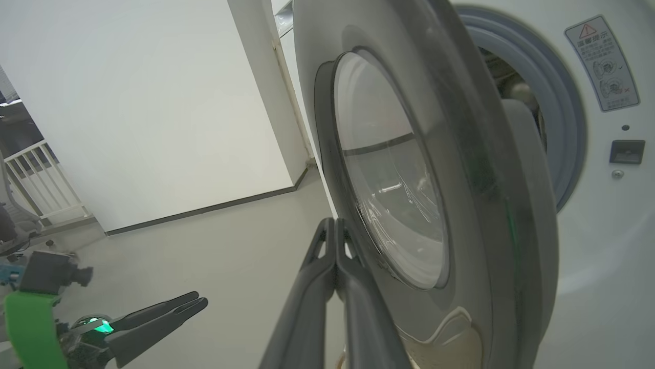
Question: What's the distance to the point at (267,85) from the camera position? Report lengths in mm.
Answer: Looks like 1582 mm.

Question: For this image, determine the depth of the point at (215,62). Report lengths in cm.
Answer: 146.3 cm or so.

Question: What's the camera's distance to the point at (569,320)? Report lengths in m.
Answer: 0.286 m.

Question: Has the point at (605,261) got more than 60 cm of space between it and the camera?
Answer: No

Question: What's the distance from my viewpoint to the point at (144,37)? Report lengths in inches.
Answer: I'd say 56.4 in.

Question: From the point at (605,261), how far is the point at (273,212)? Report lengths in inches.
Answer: They're about 53.6 in apart.

